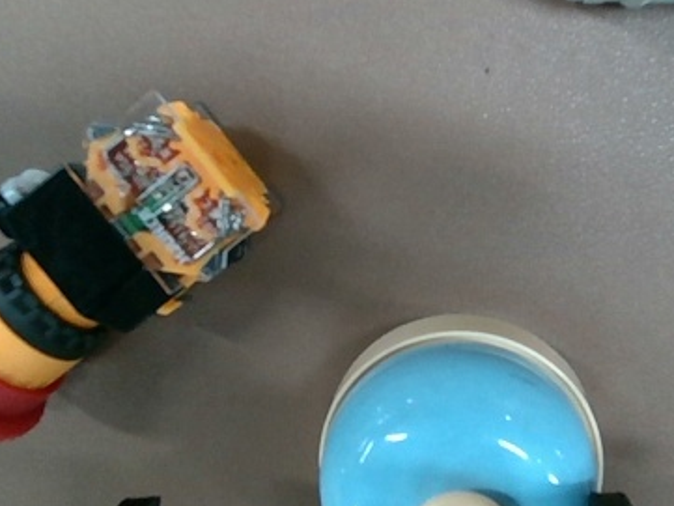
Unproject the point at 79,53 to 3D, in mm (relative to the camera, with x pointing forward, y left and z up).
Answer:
(169, 57, 45)

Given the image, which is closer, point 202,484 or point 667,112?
point 667,112

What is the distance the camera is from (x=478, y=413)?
0.450 ft

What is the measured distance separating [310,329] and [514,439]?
5.7 cm

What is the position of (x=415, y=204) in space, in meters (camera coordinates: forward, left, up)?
(0.162, -0.018, 0.011)

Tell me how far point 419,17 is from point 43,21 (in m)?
0.084

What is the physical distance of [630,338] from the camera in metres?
0.159

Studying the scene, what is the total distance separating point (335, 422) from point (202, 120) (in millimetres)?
69

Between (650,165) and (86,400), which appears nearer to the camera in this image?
(650,165)

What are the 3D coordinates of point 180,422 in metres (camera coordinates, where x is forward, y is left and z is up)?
(0.182, 0.038, -0.041)

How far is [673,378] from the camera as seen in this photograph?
0.159 m

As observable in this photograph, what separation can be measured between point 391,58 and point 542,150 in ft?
0.127

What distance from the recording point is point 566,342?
0.162m

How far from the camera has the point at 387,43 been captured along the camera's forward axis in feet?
0.514

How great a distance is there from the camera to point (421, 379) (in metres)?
0.143

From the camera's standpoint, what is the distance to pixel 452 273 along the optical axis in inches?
6.44

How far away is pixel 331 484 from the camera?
0.145 metres

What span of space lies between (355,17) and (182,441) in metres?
0.109

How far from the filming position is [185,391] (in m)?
0.180

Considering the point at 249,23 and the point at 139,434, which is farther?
the point at 139,434

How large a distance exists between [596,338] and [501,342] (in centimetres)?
2.5
